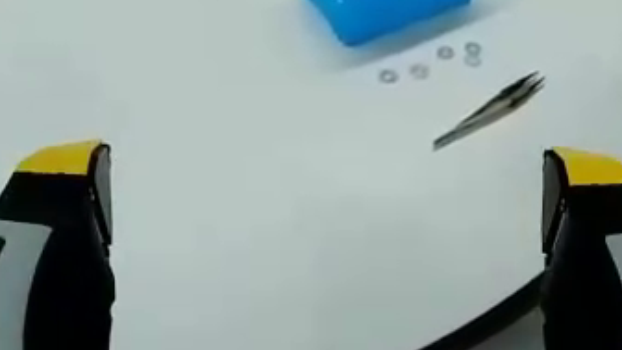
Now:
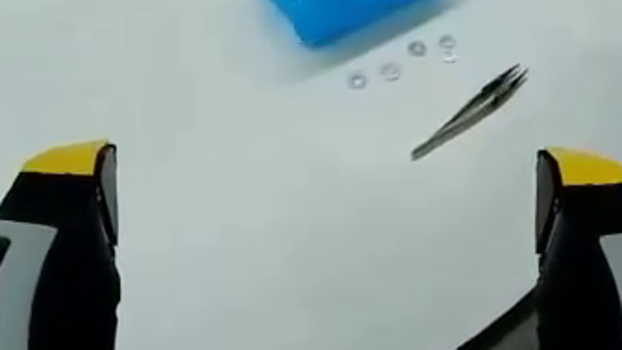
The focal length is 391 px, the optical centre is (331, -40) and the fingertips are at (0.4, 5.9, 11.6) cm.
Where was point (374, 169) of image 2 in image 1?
[395, 159]
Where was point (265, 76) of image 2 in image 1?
[301, 71]
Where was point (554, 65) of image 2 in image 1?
[572, 75]
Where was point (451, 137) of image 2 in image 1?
[471, 132]
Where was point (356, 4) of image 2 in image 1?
[392, 8]
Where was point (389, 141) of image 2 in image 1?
[412, 134]
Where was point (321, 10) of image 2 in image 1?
[358, 13]
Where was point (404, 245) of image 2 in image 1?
[419, 228]
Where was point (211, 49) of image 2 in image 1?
[254, 42]
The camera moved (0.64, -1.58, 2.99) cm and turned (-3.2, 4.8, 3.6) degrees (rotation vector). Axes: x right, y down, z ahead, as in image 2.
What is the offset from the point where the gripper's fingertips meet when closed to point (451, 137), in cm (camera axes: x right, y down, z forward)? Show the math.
Match in image 1: (471, 132)
Lens distortion: large, but it mostly cancels out here
Corrected for the turn = (471, 132) rotated by (3.2, -4.8, -3.6) degrees = (442, 95)
Disparity in y = 95 − 137 = -42 px
Pixels from centre = 95 − (-40) = 135 px
Depth = (focal length × move down − pixels from centre × move ahead) / disparity = (391 × (-1.58) − 135 × 2.99) / (-42) = (-617.78 − 403.65) / (-42) = -1021.43 / (-42) = 24.3 cm
Right of the camera ≈ 8.3 cm
Down from the camera ≈ 12.3 cm
From the fingertips = (right, down, depth) − fingertips = (8.3, 12.3, 24.3) − (0.4, 5.9, 11.6) = (7.9, 6.4, 12.7) cm
Between the fingers? no
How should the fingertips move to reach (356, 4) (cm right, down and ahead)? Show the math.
Match in image 1: (392, 8)
Lens distortion: small
Corrected for the turn = (392, 8) rotated by (3.2, -4.8, -3.6) degrees = (361, -17)
Disparity in y = -17 − 4 = -21 px
Pixels from centre = -17 − (-40) = 23 px
Depth = (focal length × move down − pixels from centre × move ahead) / disparity = (391 × (-1.58) − 23 × 2.99) / (-21) = (-617.78 − 68.77) / (-21) = -686.55 / (-21) = 32.7 cm
Right of the camera = (x − centre x) × depth / focal length = (356 − 331) × 32.7 / 391 = 2.1 cm
Down from the camera = (y − centre y) × depth / focal length = (4 − (-40)) × 32.7 / 391 = 3.7 cm
From the fingertips = (right, down, depth) − fingertips = (2.1, 3.7, 32.7) − (0.4, 5.9, 11.6) = (1.7, -2.2, 21.1) cm
Between the fingers? no
